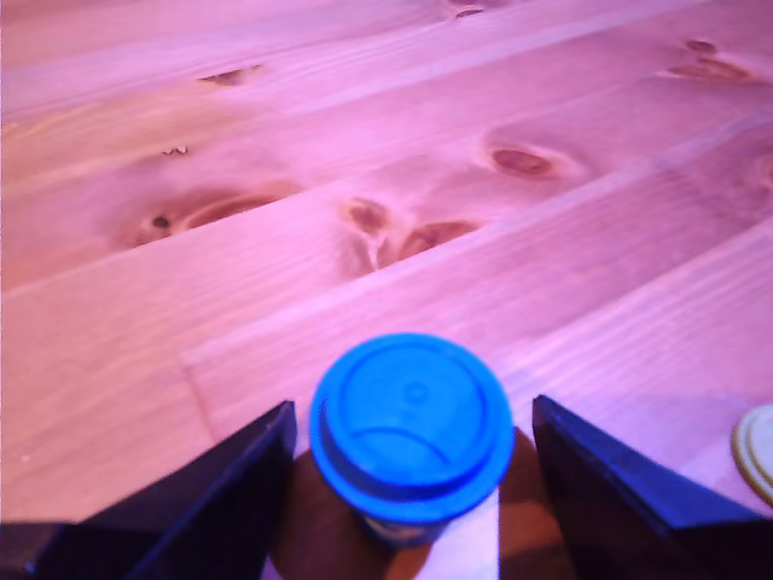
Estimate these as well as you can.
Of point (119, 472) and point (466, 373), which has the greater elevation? point (466, 373)
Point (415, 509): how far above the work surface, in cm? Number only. 3.7
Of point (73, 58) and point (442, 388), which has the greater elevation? point (442, 388)
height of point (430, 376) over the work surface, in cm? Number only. 4.1
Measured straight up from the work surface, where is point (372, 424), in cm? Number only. 4.1
